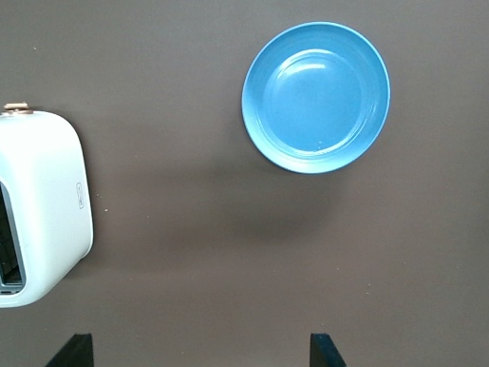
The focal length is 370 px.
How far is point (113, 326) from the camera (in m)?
0.639
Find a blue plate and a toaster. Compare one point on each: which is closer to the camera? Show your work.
Blue plate: pixel (316, 90), depth ≈ 50.8 cm
Toaster: pixel (15, 162), depth ≈ 39.3 cm
Depths: 39.3 < 50.8
Closer: toaster
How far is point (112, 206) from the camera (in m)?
0.572
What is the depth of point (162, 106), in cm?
52.5
